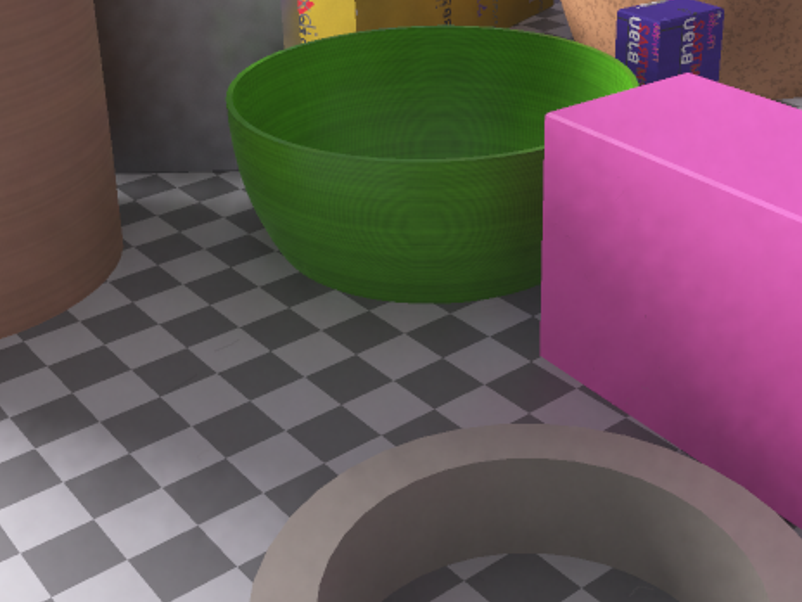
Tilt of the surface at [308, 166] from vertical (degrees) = 1
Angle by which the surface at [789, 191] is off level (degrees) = 0
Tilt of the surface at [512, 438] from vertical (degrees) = 90
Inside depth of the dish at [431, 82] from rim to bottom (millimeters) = 47
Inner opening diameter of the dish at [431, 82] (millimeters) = 123
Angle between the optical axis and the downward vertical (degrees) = 60
